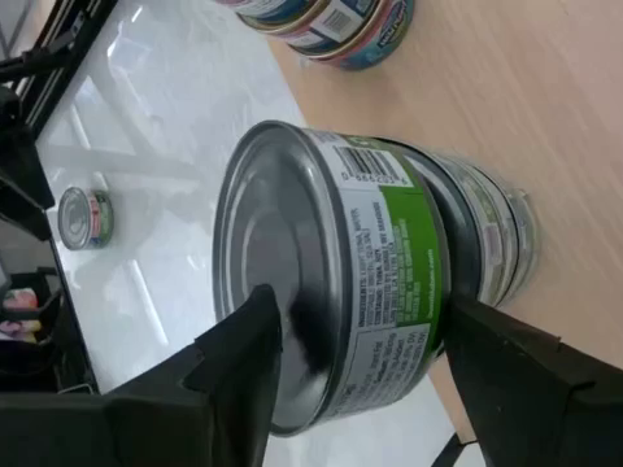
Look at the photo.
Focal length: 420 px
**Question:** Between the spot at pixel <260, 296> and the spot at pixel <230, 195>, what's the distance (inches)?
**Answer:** 1.7 in

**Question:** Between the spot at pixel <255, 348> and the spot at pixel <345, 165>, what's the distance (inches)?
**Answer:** 1.8 in

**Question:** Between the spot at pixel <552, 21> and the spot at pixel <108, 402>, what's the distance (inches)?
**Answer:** 10.6 in

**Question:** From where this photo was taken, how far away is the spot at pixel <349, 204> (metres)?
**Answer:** 0.095 m

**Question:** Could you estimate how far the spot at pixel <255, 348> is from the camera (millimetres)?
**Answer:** 82 mm

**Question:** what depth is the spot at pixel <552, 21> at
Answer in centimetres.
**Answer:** 22.3 cm

